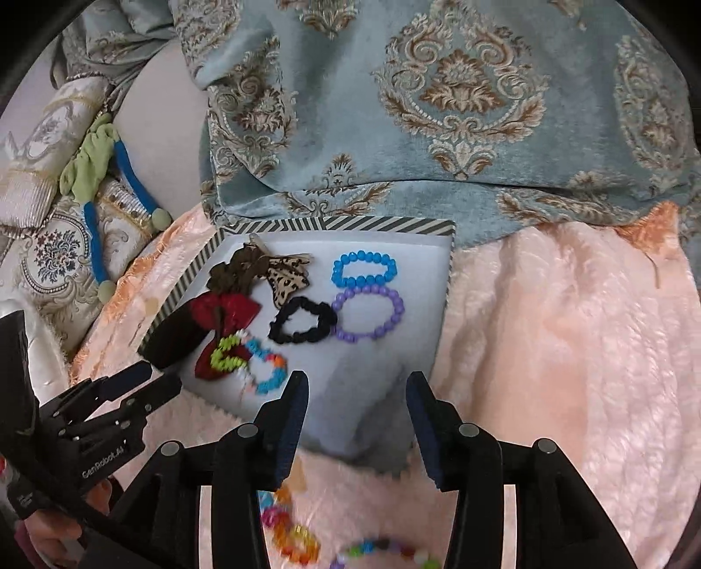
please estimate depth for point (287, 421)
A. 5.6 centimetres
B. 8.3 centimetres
B
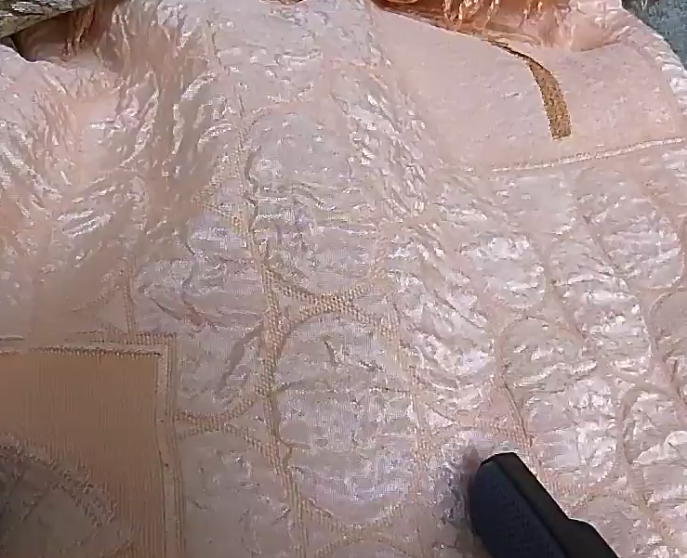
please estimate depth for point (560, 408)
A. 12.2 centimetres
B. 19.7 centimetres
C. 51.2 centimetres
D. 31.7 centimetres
A
